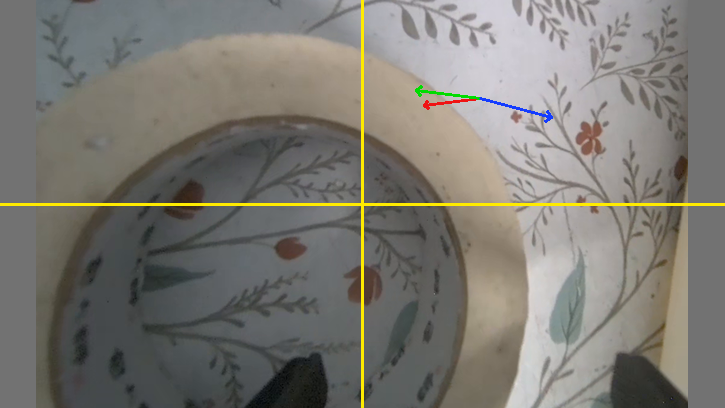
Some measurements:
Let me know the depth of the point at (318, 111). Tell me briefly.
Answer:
I'd say 9.3 centimetres.
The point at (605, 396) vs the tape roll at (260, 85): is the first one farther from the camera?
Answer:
Yes.
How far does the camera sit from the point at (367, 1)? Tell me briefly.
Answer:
That's 12.6 centimetres.
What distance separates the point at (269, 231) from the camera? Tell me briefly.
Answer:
Estimated at 12.9 centimetres.
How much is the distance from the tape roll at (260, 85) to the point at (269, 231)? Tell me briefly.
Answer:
Roughly 4.8 centimetres in a straight line.
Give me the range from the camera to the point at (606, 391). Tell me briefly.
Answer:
14.6 centimetres from the camera.
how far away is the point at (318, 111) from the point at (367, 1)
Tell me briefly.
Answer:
approx 5.4 centimetres
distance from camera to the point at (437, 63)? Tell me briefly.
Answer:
Somewhere near 13.0 centimetres.
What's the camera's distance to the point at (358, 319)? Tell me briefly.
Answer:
About 13.4 centimetres.
